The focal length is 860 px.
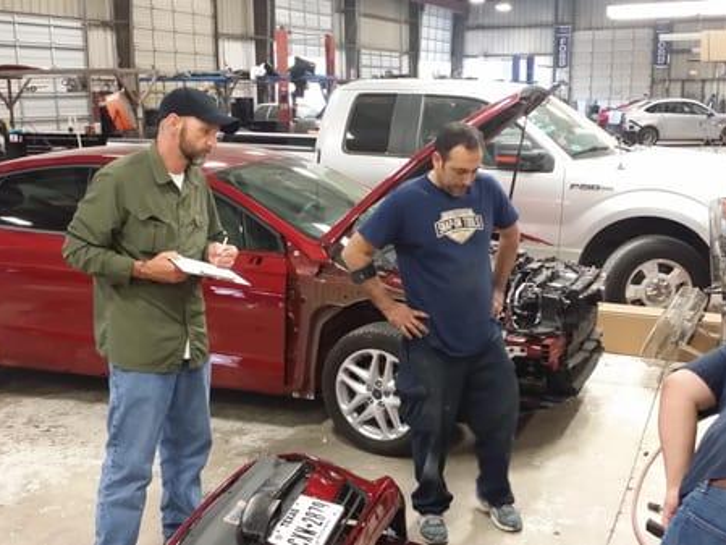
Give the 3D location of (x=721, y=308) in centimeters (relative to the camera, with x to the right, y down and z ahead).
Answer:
(241, 24, 574)

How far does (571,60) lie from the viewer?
3476 centimetres

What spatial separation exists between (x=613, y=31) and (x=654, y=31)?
5.52ft

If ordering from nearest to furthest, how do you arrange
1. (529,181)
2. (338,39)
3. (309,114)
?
(529,181)
(309,114)
(338,39)

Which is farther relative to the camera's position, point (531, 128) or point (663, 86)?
point (663, 86)

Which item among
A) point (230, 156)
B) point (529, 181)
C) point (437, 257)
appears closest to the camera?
point (437, 257)

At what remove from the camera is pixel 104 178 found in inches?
113

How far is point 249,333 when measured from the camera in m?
4.38

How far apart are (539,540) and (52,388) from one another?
3.26 metres

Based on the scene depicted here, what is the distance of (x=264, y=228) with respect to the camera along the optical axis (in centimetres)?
439

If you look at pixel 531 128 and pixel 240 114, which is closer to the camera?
pixel 531 128

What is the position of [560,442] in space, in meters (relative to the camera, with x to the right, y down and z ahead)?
(1.02, 0.88, 4.45)

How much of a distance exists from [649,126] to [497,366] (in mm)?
22802

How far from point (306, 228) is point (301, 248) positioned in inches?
8.1

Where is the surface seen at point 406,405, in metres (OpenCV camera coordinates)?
(0.17, 0.53, 3.43)

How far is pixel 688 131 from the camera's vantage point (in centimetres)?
2438

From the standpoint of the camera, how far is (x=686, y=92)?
32.8 metres

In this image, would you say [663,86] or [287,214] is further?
[663,86]

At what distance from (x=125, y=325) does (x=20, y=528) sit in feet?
4.54

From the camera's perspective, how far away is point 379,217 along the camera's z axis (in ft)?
10.7

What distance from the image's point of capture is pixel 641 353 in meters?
5.67

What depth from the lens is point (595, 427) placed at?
462 cm

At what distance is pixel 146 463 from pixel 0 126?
1249 centimetres
